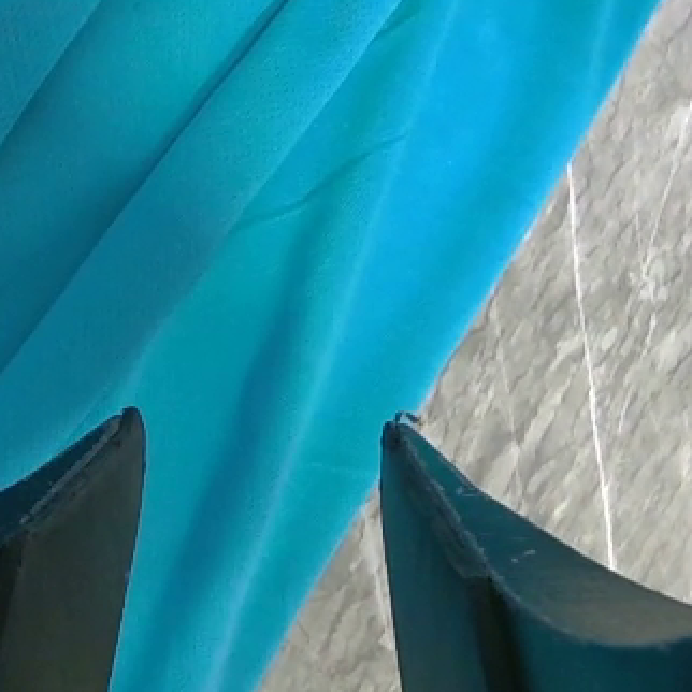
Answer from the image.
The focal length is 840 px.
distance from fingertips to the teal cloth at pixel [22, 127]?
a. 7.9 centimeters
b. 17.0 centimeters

a. 7.9 centimeters

